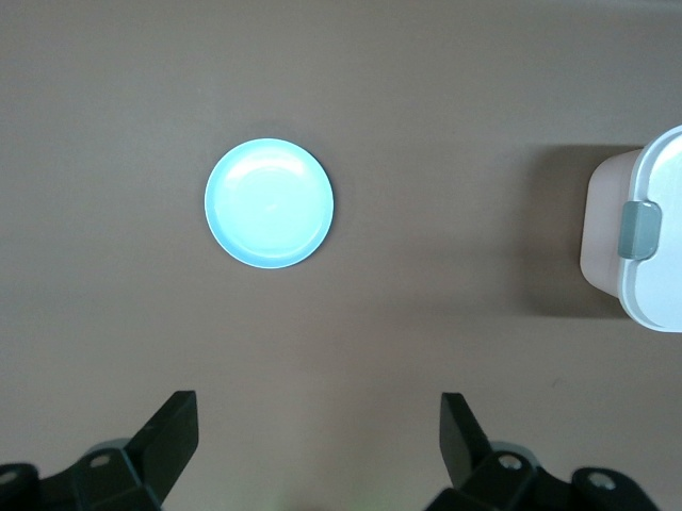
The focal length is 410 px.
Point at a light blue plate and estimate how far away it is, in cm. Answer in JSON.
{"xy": [269, 202], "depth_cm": 60.4}
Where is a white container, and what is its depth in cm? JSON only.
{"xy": [631, 256], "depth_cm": 46.2}
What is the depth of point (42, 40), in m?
0.57
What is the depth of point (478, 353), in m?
0.64
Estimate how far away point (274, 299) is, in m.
0.63
